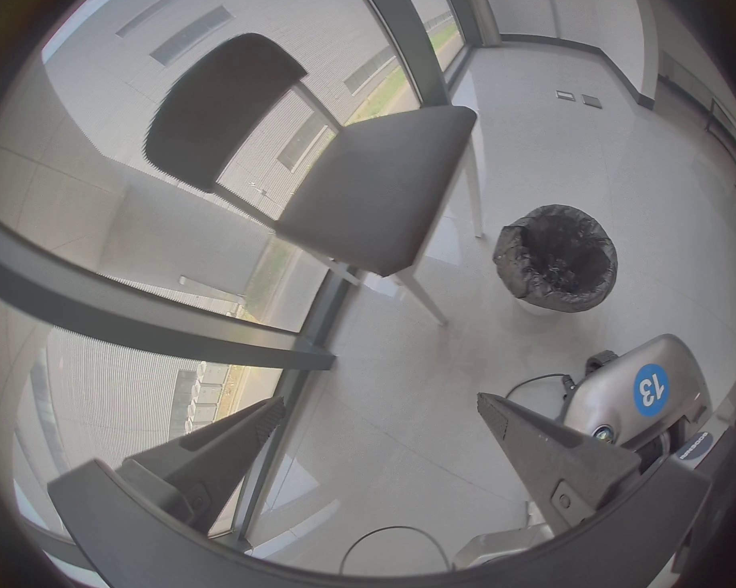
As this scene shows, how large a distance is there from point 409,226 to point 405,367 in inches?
19.70

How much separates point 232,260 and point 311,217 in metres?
0.332

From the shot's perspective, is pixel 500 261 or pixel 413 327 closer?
pixel 500 261

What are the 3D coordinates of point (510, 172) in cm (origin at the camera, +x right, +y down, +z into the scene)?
(56.6, -49.0, 65.1)

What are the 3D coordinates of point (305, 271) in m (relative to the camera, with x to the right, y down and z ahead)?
(-0.232, -0.084, 0.750)

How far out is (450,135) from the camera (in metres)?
0.267

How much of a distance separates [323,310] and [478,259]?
58.1 centimetres

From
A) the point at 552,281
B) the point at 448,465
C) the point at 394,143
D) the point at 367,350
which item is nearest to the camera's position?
the point at 394,143

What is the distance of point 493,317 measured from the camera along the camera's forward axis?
0.554 meters

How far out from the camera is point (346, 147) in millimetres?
393

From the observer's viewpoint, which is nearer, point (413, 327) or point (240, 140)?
point (240, 140)

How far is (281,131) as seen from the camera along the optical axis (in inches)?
16.71

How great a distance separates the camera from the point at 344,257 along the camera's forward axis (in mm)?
304

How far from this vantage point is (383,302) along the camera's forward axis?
742mm

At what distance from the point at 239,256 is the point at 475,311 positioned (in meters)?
0.720

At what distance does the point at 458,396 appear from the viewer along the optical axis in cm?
53.0

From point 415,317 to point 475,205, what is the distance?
388 mm

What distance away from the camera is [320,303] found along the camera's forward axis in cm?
80.0

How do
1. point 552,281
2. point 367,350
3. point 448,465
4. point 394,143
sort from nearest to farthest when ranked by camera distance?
1. point 394,143
2. point 552,281
3. point 448,465
4. point 367,350

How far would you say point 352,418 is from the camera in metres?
0.654

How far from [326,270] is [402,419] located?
0.614 m

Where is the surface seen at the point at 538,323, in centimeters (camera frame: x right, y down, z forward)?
(49.0, 8.2, 48.3)
